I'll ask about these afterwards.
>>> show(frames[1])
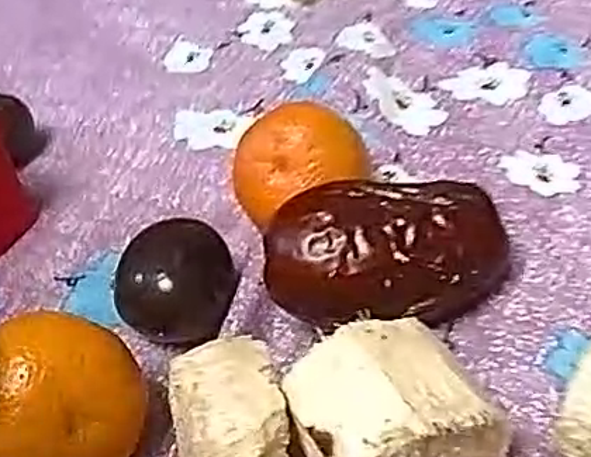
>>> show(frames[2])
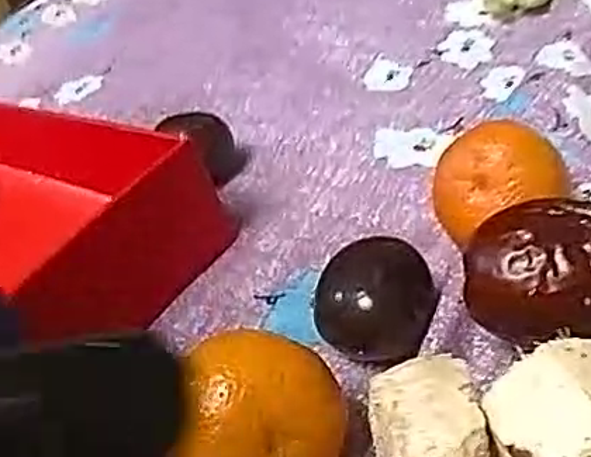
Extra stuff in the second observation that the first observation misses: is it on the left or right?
Left
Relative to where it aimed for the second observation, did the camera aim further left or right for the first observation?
Right
